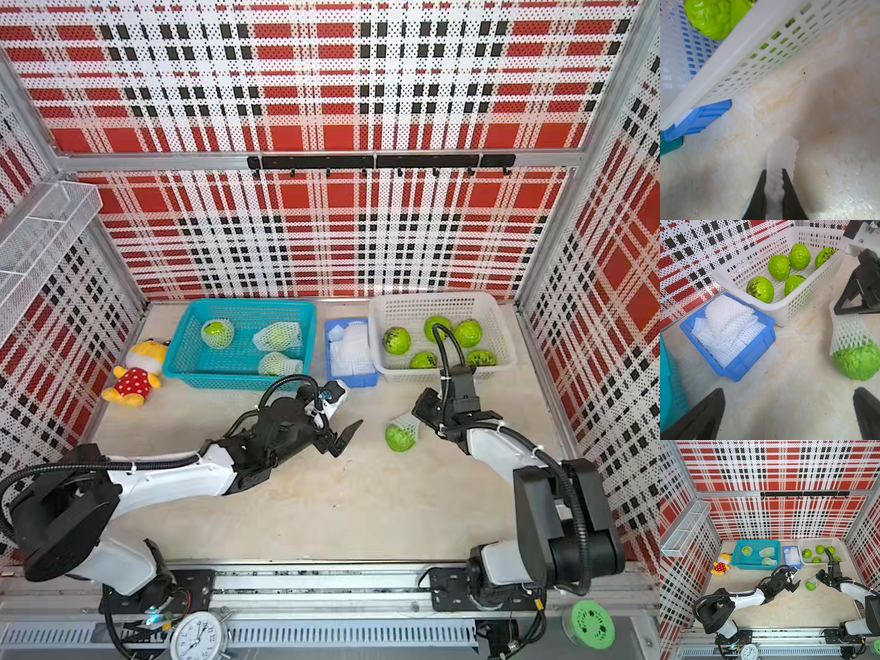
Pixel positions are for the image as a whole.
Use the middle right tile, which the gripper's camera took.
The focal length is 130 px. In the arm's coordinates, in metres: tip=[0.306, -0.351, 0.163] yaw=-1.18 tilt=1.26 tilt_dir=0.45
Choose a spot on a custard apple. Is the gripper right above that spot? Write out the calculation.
Custard apple: at (858, 362)
Where the gripper would land: (807, 429)
Error right in the image ≈ 0.087 m
Error up in the image ≈ 0.067 m
Image right, in the arm's axes = (cos(yaw), sin(yaw)) = (cos(-1.18), sin(-1.18)) = (0.381, -0.925)
Image up, in the arm's axes = (-sin(yaw), cos(yaw)) = (0.925, 0.381)
Move = error right × image right + error up × image up = 0.087 × (0.381, -0.925) + 0.067 × (0.925, 0.381) = (0.095, -0.055) m
Target = tip + move = (0.306, -0.351) + (0.095, -0.055) = (0.401, -0.406) m
Distance to move = √(0.095² + (-0.055)²) = 0.110 m
Lined up (within 0.02 m)? 0.110 ≥ 0.02, so no
